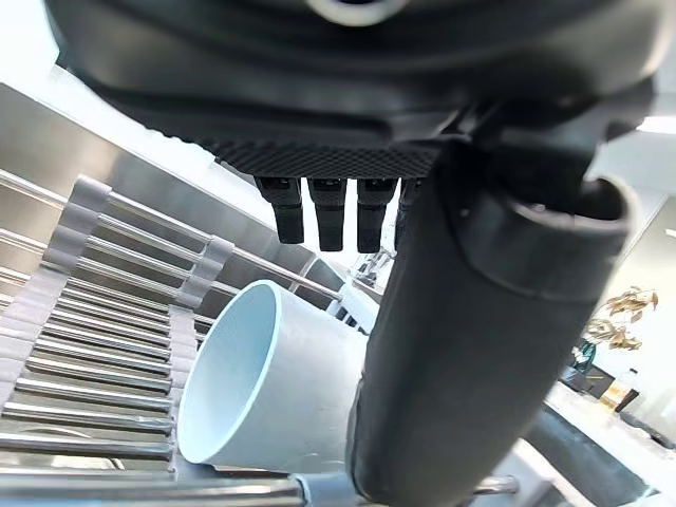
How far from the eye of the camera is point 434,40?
3.8 centimetres

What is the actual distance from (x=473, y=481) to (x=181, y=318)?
0.242 metres

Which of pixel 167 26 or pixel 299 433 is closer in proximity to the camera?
pixel 167 26

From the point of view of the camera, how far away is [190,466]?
135 millimetres

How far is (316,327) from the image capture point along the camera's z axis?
15.7 cm

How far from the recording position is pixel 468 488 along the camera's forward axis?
74 mm

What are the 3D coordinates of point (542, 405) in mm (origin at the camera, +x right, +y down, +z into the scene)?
(37, 27, 62)

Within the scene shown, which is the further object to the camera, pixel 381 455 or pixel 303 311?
pixel 303 311

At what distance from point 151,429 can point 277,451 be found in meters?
0.082

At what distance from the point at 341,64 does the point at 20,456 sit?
0.188 metres

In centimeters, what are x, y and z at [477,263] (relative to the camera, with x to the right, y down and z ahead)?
(2.0, -0.1, 5.0)

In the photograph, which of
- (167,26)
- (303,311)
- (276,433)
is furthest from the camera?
(303,311)

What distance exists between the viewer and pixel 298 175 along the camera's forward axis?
86 mm

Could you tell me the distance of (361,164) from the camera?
0.076 meters

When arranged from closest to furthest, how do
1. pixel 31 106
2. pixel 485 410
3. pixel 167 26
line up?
pixel 167 26, pixel 485 410, pixel 31 106

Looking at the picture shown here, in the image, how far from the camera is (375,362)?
7.1cm

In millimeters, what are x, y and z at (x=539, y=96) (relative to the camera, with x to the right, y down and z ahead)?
(25, -23, 43)

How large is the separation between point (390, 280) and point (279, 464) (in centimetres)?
10.6

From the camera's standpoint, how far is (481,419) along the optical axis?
6.2cm

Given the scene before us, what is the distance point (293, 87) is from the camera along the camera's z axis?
0.043 metres

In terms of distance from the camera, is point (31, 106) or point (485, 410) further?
point (31, 106)

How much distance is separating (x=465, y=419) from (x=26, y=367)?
206 mm
